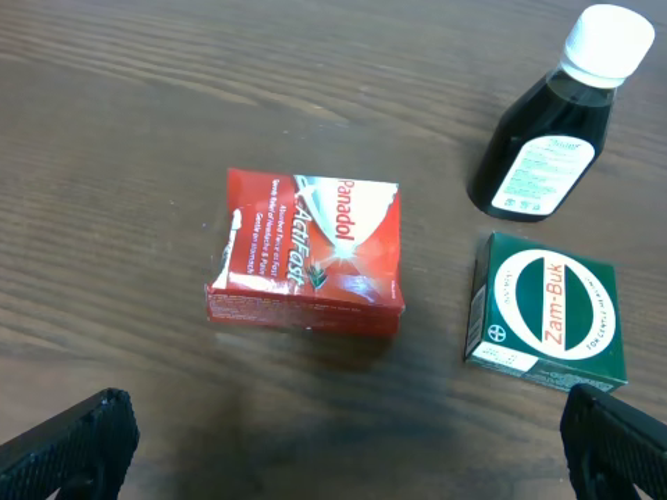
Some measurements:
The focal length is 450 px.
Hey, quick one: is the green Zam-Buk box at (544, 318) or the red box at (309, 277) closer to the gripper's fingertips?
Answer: red box
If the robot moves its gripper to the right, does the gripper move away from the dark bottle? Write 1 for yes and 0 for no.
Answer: 0
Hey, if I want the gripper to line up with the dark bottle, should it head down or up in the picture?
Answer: up
